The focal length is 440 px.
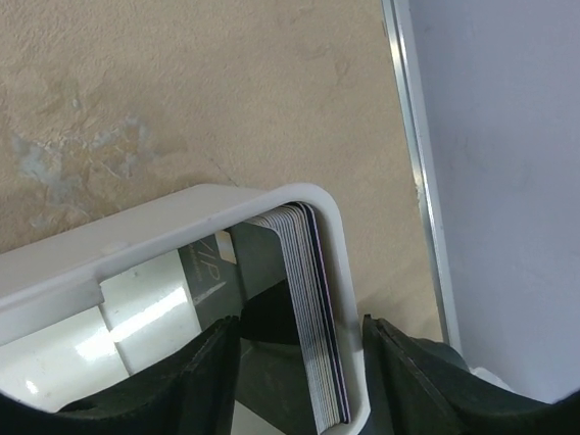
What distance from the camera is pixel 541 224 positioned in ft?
0.81

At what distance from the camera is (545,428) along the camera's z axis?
0.04 metres

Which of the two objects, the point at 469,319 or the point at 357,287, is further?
the point at 469,319

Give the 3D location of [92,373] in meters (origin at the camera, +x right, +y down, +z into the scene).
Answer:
(-0.071, 0.056, 0.159)

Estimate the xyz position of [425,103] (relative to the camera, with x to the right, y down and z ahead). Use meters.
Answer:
(0.082, -0.069, 0.267)

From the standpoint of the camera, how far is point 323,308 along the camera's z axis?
13.0 centimetres

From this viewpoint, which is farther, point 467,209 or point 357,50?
point 467,209

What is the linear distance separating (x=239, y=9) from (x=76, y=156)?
8.0 cm

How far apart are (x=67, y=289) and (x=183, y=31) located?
0.343ft

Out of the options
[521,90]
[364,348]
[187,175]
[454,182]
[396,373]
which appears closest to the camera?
[396,373]

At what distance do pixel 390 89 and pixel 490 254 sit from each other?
136mm

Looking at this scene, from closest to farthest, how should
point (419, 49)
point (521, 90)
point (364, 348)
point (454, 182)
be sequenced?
point (364, 348)
point (521, 90)
point (419, 49)
point (454, 182)

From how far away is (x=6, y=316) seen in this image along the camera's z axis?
0.289 feet

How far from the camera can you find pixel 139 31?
152mm

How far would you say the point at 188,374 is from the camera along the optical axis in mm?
90

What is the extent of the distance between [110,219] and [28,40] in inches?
2.29

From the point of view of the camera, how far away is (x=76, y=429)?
0.04m

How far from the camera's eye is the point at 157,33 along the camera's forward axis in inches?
6.10

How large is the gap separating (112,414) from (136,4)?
13.4cm

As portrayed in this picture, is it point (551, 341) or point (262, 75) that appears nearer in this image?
point (262, 75)

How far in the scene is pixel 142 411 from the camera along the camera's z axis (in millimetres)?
67

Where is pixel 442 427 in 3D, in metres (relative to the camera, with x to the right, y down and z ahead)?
(0.022, 0.030, 0.061)

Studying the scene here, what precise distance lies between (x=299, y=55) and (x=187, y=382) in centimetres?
14.2
